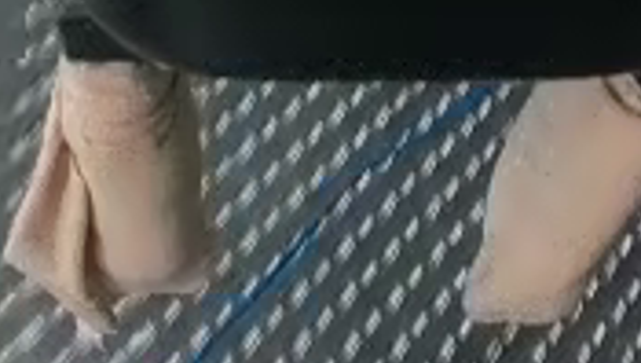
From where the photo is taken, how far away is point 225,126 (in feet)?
1.485

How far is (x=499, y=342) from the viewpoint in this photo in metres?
0.450

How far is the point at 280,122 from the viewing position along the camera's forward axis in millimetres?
461

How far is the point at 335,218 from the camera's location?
451mm

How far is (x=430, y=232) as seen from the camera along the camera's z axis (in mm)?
461

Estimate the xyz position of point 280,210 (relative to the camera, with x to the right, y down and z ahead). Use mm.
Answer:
(-16, 12, 444)

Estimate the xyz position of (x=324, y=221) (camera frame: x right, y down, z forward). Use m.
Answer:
(0.001, 0.016, 0.449)

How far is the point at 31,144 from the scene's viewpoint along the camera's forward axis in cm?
42.6

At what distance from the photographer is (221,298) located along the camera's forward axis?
42.2cm

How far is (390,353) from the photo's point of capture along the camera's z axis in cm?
43.4

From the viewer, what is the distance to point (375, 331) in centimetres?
43.6

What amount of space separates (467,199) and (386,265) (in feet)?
0.167

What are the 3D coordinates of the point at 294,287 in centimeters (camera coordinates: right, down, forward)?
(-1.0, 4.1, 43.3)
